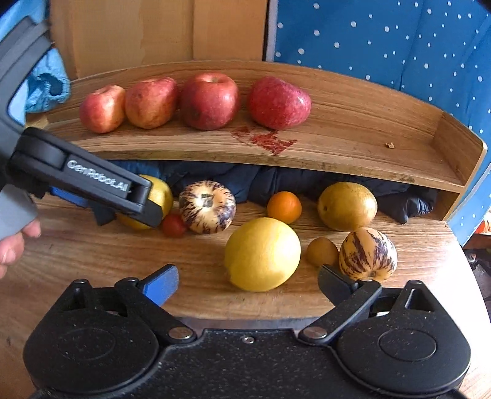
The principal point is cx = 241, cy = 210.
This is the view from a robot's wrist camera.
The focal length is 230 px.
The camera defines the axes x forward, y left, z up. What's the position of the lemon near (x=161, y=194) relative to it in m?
[0.199, 0.079, 0.016]

